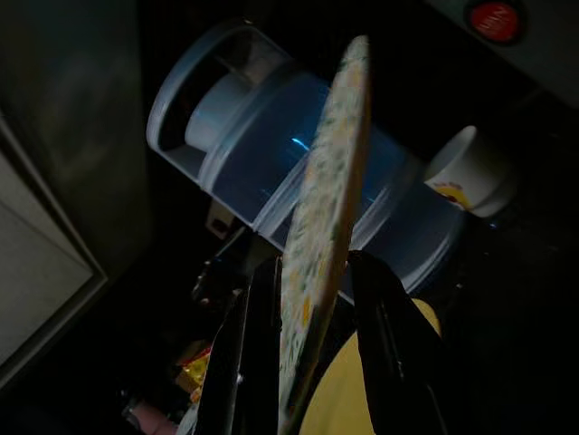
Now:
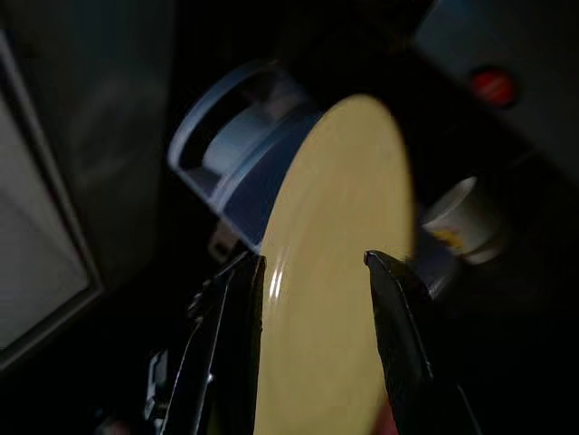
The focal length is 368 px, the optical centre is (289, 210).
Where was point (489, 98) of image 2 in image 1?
[489, 35]
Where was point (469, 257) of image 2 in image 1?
[475, 211]
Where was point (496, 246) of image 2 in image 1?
[504, 196]
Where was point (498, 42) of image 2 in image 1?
out of view
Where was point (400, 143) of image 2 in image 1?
moved
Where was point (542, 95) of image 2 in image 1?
[550, 24]
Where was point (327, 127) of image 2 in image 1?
moved
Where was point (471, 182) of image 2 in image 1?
[472, 132]
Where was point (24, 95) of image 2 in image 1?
out of view
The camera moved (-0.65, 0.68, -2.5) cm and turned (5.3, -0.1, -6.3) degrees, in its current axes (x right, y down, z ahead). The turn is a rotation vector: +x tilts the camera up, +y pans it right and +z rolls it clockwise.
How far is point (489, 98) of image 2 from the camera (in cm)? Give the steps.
Same point in image 1: (489, 35)
Lens distortion: small
Without the rotation = (489, 35) rotated by (-5.3, 0.1, 6.3) degrees = (498, 97)
Parallax in x = 498 − 489 = 9 px, too small to triangulate
Depth by eye ≈ 30.8 cm
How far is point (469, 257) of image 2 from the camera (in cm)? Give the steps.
Same point in image 1: (475, 211)
Lens distortion: small
Without the rotation = (475, 211) rotated by (-5.3, 0.1, 6.3) degrees = (474, 266)
Parallax in y = 266 − 257 = 9 px, too small to triangulate
Depth by eye ≈ 44.1 cm
